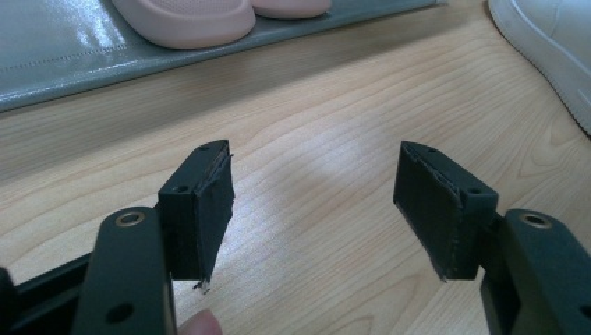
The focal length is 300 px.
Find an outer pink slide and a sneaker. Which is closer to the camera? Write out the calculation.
Outer pink slide: pixel (177, 24), depth ≈ 18.9 cm
Sneaker: pixel (544, 25), depth ≈ 33.0 cm
Comparison: 18.9 < 33.0
Closer to the camera: outer pink slide
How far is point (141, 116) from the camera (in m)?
0.18
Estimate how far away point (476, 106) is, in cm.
27.8
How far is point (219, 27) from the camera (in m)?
0.20
